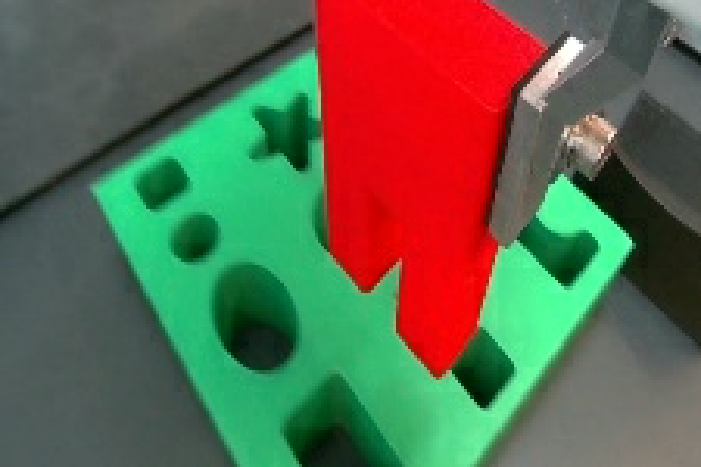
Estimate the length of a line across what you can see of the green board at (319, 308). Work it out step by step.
Real size ≈ 23.7 cm
Edges: (124, 169), (497, 435)
Size in the image = sqrt((497 - 124)^2 + (435 - 169)^2) = 458 px
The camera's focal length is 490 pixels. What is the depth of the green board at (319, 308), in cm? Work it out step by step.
Distance = focal length * real size / size in the image = 490 * 23.7 / 458 = 25.4 cm
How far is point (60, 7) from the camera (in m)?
0.335
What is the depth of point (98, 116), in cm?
35.2
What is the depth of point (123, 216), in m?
0.271
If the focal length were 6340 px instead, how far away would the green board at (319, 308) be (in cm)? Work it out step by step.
Distance = focal length * real size / size in the image = 6340 * 23.7 / 458 = 328.1 cm
